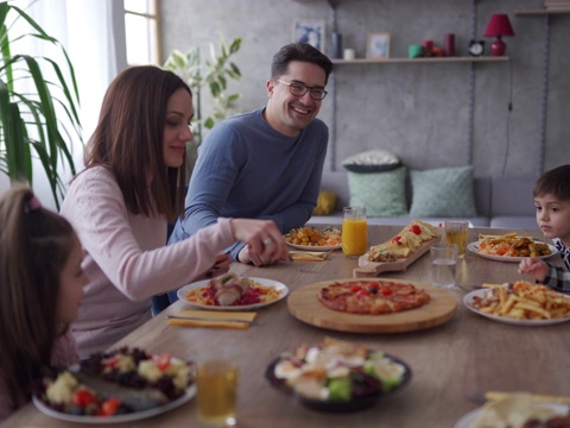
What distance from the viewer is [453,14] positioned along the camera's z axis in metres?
5.21

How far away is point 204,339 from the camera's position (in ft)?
4.51

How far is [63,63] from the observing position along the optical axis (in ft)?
12.7

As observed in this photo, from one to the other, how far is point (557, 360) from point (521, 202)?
13.4 feet

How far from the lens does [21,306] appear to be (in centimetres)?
122

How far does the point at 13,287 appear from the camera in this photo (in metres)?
1.22

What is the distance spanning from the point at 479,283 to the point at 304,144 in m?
1.16

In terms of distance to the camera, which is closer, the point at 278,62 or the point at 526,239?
the point at 526,239

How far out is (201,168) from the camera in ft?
8.10

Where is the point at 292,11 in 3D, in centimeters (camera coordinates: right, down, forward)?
(6, -157, 545)

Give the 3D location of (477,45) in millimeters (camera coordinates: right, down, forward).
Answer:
(1397, -1217, 5058)

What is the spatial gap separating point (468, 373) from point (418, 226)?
1.10 metres

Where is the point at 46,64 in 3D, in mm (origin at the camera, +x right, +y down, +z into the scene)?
(-1223, -766, 3648)

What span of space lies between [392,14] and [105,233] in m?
4.24

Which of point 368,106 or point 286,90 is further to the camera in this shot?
point 368,106

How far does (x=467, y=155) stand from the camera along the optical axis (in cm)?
540

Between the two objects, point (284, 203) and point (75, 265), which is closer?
point (75, 265)

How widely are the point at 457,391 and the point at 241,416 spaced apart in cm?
34

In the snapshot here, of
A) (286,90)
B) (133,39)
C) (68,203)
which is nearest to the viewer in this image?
(68,203)

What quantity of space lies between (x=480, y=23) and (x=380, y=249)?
12.3 feet

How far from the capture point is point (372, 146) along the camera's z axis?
5530mm

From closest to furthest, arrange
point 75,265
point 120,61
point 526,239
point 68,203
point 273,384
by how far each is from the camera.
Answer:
1. point 273,384
2. point 75,265
3. point 68,203
4. point 526,239
5. point 120,61

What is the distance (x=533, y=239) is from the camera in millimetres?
2394
